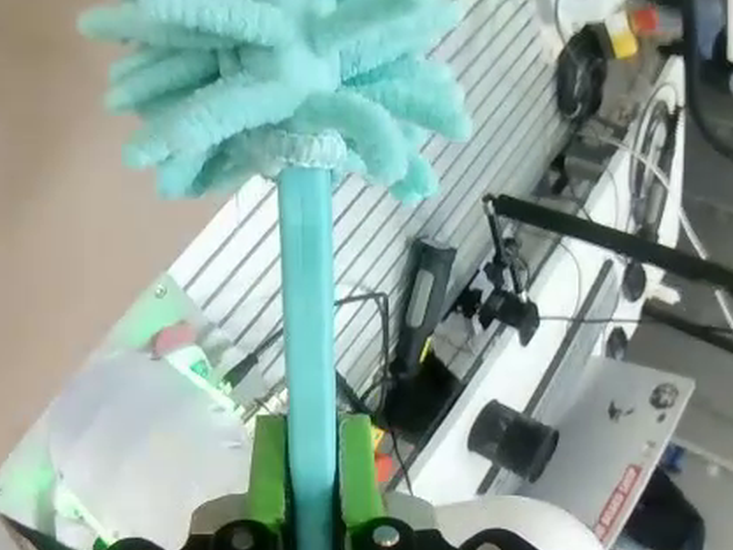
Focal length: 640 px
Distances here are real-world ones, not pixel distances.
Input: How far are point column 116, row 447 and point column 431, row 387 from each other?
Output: Roughly 0.467 m.
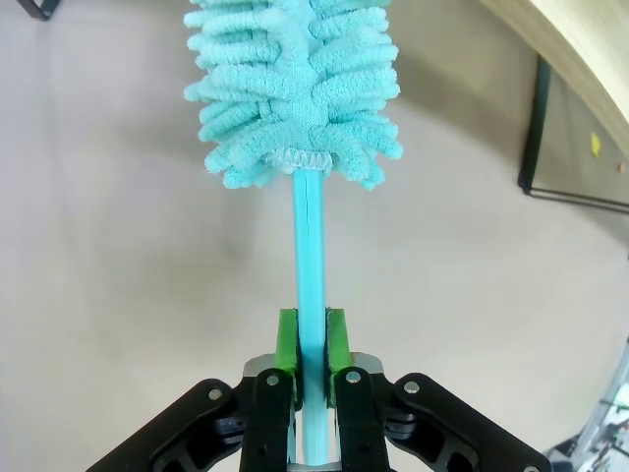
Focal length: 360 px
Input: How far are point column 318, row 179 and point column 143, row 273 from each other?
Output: Roughly 0.139 m.
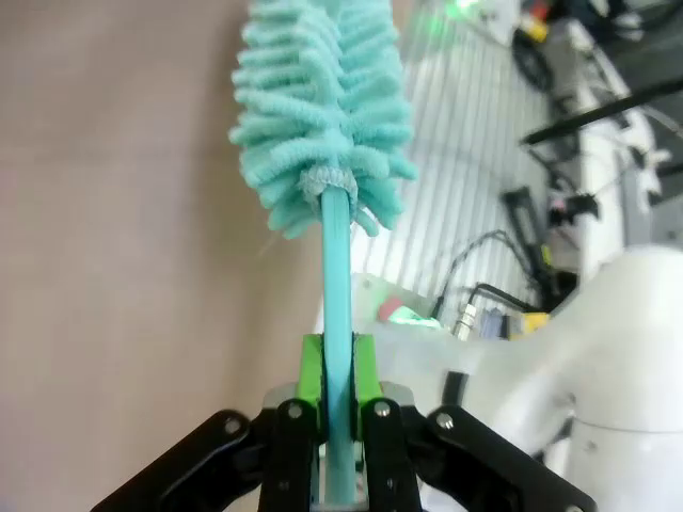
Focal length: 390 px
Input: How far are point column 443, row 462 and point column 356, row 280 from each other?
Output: Roughly 0.405 m.
